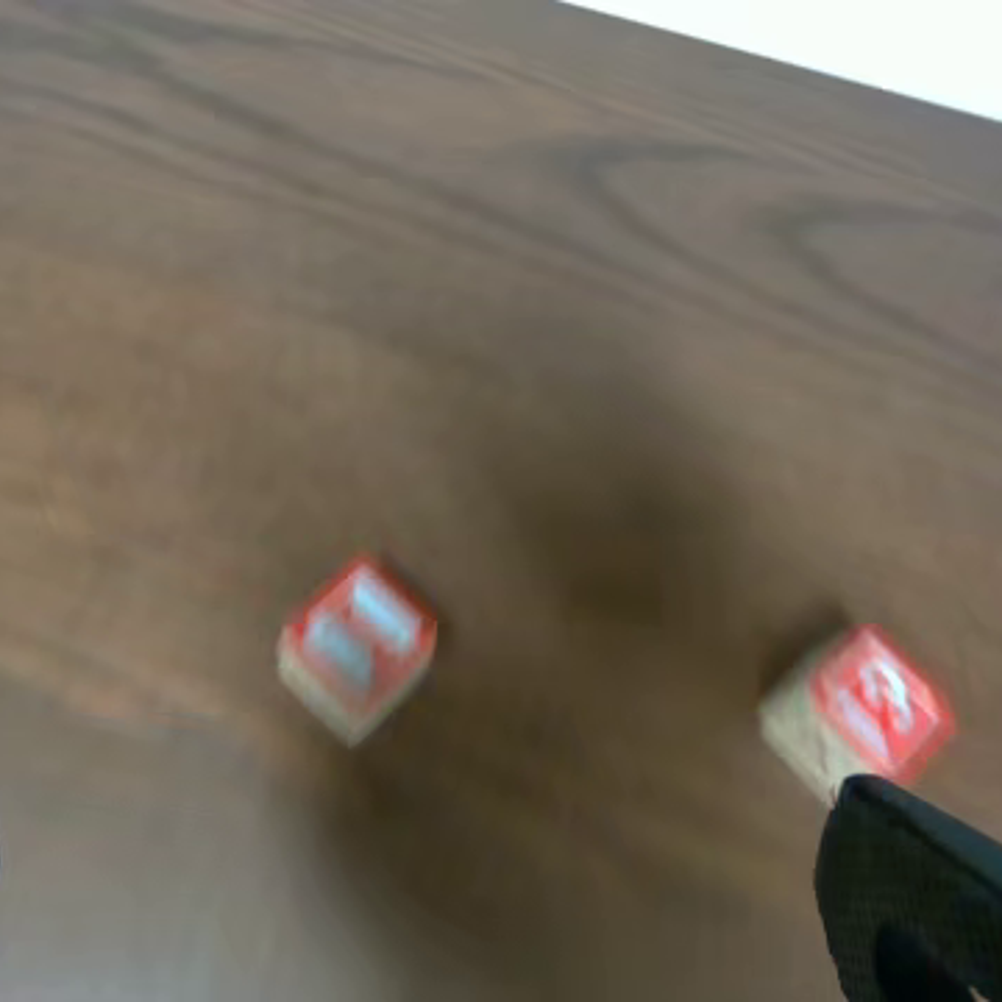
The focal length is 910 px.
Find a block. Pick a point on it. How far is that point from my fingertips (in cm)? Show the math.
Where the fingertips would meet: at (391, 821), depth ~ 9.5 cm
Block: at (357, 638), depth ~ 23.1 cm
Forward = object depth - fingertip depth = 23.1 - 9.5 = 13.6 cm
Right of the fingertips ~ -1.0 cm
Down from the fingertips ~ 0.1 cm
Distance = sqrt(forward**2 + right**2 + down**2) = sqrt(13.6**2 + (-1.0)**2 + 0.1**2) = 13.6 cm
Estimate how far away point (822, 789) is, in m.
0.25
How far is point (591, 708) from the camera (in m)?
0.26
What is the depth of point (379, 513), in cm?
27.9
